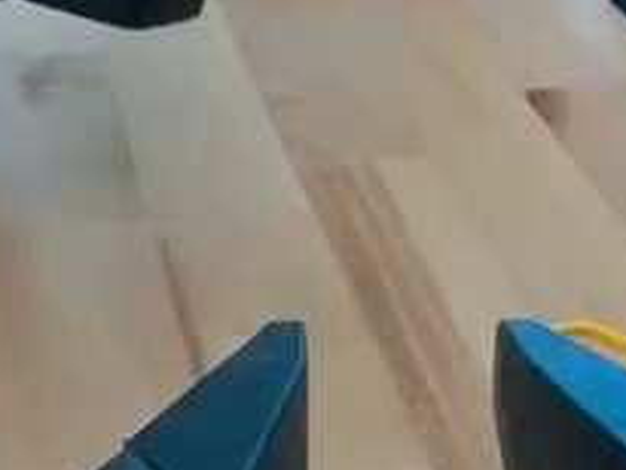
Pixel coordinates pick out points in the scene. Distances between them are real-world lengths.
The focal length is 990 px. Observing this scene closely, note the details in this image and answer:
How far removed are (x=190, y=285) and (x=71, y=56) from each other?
0.118m

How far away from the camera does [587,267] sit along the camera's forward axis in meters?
0.285

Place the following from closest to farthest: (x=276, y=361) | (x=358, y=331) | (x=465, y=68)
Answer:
(x=276, y=361) < (x=358, y=331) < (x=465, y=68)

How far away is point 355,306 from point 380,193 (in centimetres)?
5.0

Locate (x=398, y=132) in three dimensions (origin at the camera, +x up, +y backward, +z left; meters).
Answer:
(0.034, -0.325, -0.028)

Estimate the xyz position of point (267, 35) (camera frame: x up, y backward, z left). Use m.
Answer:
(0.074, -0.364, 0.017)

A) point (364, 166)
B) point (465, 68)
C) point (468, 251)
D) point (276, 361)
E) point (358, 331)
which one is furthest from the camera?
point (465, 68)

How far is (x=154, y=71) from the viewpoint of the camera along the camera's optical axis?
33.6 centimetres

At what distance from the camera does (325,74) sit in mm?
346

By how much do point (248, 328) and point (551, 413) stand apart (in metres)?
0.167

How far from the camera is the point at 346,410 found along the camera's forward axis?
23.7 cm

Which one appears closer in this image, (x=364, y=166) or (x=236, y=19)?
(x=364, y=166)

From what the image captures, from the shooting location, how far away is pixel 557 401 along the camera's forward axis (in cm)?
8.8

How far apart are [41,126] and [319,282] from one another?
4.14 inches

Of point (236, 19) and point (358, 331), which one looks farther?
point (236, 19)

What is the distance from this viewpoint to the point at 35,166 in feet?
0.961

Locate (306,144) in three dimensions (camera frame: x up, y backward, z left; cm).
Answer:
(2.9, -31.5, 0.2)

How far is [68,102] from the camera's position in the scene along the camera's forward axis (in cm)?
31.9

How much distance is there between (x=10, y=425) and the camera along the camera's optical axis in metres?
0.224

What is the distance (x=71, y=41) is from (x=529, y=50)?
0.169 metres

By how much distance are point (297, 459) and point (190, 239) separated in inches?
7.45

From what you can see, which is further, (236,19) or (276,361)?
(236,19)

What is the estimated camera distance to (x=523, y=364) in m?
0.098
